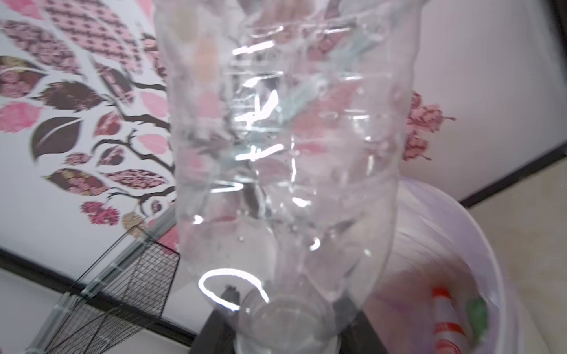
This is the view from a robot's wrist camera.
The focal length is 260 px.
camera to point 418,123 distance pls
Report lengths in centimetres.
Close to 51.8 centimetres.
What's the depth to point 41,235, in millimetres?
Depth: 686 millimetres.
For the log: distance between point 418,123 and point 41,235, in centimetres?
About 92.3 centimetres.
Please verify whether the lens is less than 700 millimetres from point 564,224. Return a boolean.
true
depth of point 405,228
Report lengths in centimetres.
About 42.4 centimetres from the camera.
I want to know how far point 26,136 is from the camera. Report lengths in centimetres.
Around 51.7 centimetres.
